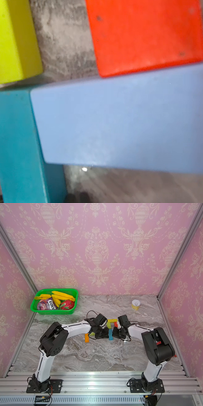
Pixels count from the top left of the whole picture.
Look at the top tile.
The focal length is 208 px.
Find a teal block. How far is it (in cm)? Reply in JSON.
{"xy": [25, 162], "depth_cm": 8.9}
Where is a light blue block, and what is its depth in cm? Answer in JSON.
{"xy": [127, 123], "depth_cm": 6.4}
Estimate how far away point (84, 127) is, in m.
0.072
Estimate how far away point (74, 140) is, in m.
0.075
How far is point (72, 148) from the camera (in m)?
0.076
